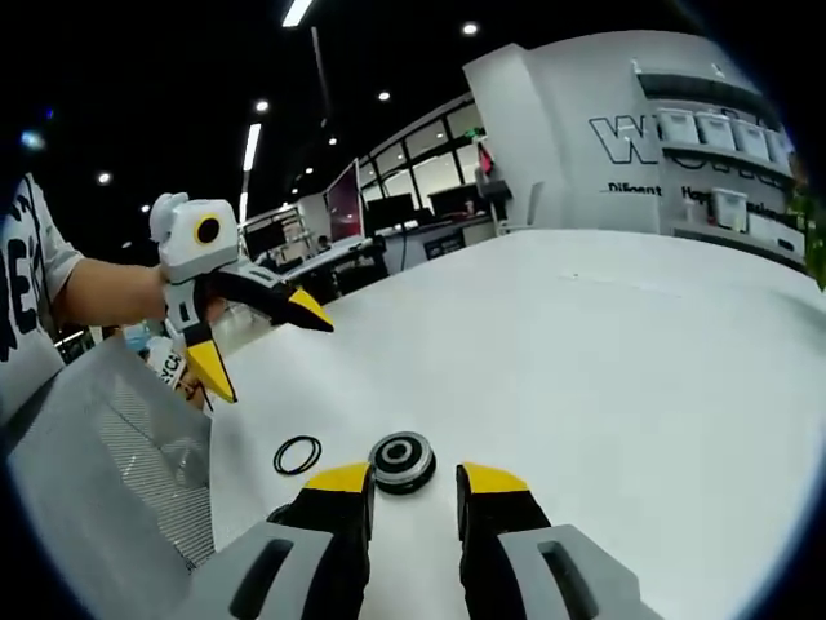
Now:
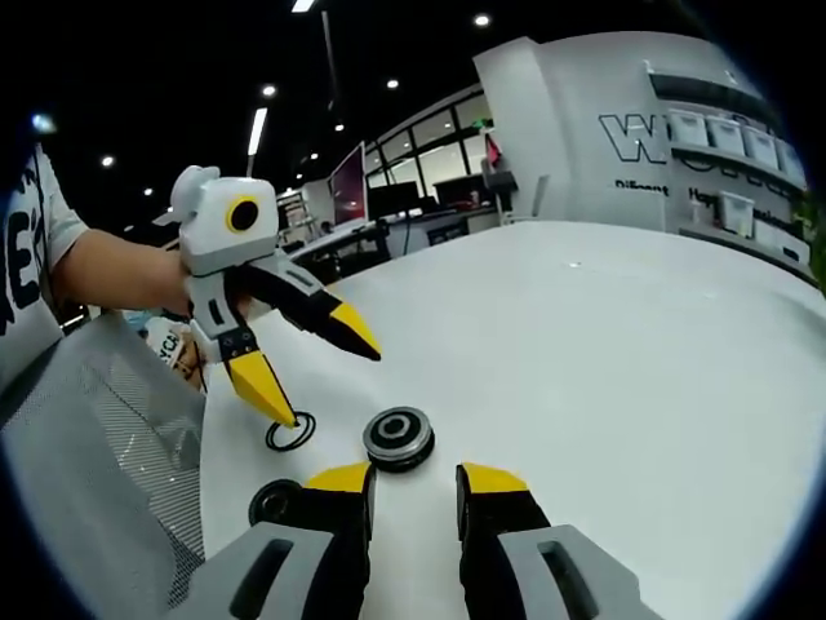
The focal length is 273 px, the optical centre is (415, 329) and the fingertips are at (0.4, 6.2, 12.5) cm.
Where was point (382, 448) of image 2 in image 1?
[386, 473]
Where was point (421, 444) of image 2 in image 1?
[423, 468]
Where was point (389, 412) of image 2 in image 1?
[391, 437]
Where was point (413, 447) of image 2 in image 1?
[415, 471]
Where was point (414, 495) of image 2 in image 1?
[417, 513]
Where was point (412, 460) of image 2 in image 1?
[414, 484]
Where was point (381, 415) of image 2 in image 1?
[384, 440]
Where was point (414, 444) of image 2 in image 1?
[417, 468]
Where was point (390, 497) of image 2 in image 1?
[392, 515]
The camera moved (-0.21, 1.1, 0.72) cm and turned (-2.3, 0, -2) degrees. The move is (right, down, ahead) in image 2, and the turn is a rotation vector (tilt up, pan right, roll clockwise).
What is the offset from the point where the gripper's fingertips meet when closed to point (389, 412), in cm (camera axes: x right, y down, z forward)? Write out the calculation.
Match in image 1: (391, 437)
Lens distortion: too large to triangulate
Depth ≈ 17.0 cm
Right of the camera ≈ -1.7 cm
Down from the camera ≈ 5.4 cm
From the fingertips = (right, down, depth) - fingertips = (-1.7, 5.4, 17.0) - (0.4, 6.2, 12.5) = (-2.1, -0.8, 4.5) cm
Would closing now pinch that exact spot? no
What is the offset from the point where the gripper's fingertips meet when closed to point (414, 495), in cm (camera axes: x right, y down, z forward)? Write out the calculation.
Match in image 1: (417, 513)
Lens distortion: too large to triangulate
Depth ≈ 13.1 cm
Right of the camera ≈ 0.0 cm
Down from the camera ≈ 9.2 cm
From the fingertips = (right, down, depth) - fingertips = (0.0, 9.2, 13.1) - (0.4, 6.2, 12.5) = (-0.4, 3.0, 0.6) cm
Would closing now pinch that exact spot? no
